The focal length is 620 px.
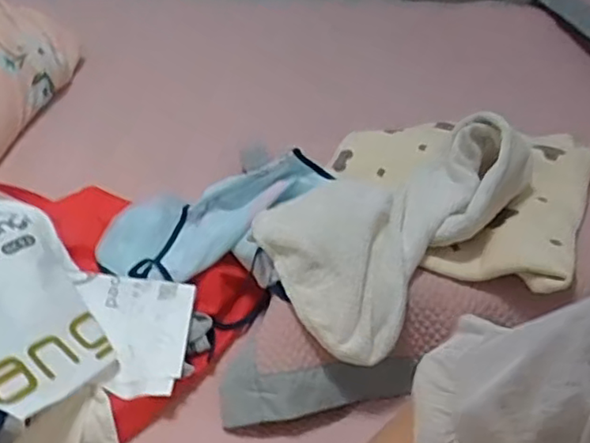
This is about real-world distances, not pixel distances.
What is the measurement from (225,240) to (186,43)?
0.745 metres

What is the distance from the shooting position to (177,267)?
0.779 meters

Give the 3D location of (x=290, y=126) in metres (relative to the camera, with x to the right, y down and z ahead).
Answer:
(-0.010, -0.228, 1.491)

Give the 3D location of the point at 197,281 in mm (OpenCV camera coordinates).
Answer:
(-120, 73, 762)

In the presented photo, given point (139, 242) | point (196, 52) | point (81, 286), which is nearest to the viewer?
point (81, 286)

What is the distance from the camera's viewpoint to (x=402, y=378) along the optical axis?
689 mm

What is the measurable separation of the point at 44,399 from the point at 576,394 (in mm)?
474

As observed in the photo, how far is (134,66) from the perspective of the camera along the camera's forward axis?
1.420 meters

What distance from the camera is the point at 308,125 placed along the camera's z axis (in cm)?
147.3

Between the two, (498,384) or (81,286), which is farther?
(81,286)

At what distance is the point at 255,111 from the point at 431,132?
69.5cm

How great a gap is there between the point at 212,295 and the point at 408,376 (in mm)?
251

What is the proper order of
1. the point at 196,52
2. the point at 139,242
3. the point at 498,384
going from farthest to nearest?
the point at 196,52, the point at 139,242, the point at 498,384

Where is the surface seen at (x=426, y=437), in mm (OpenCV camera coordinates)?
(85, 139, 401)

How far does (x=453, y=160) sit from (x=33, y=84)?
0.688 m

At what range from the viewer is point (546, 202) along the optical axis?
2.457 ft

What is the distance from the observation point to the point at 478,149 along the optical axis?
0.761 m

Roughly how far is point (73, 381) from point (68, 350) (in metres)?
0.038

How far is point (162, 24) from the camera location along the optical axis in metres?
1.334

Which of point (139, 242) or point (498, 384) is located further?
point (139, 242)

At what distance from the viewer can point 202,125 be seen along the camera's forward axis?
1530mm

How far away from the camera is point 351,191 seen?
741mm
